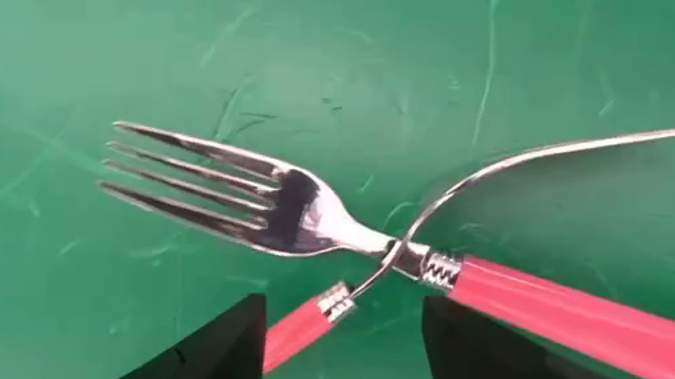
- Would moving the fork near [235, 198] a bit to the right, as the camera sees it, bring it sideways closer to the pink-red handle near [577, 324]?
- yes
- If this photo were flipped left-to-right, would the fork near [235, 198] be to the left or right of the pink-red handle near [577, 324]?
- right
